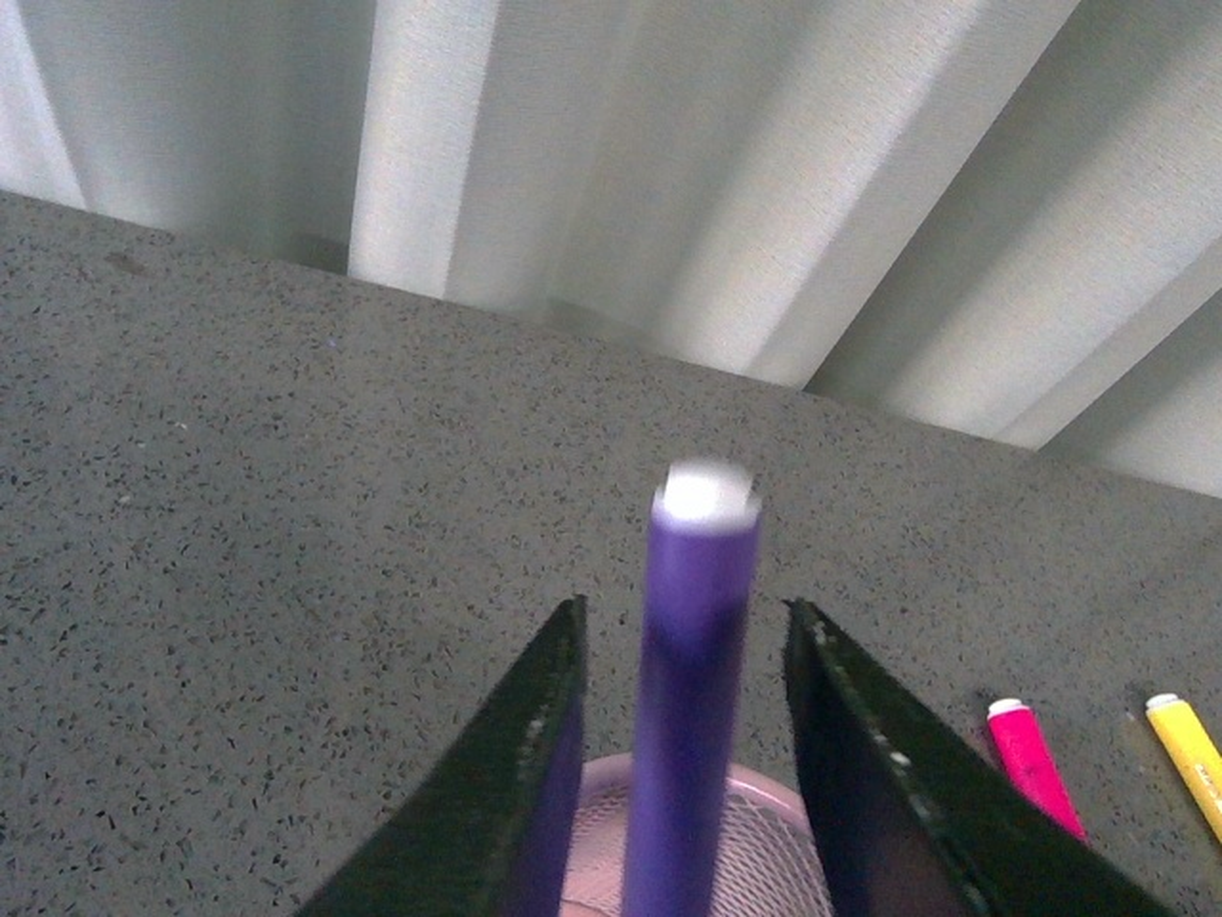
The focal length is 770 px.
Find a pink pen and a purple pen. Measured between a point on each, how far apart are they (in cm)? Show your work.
Pink pen: at (1024, 753), depth ≈ 26.9 cm
Purple pen: at (694, 755), depth ≈ 9.4 cm
Offset in the image plane ≈ 15.2 cm
Depth offset = 26.9 - 9.4 = 17.5 cm
Distance = √(offset in the image plane² + depth offset²) = √(15.2² + 17.5²) = 23.2 cm
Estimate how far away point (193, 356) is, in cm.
27.9
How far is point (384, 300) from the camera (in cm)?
33.3
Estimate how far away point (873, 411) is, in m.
0.40
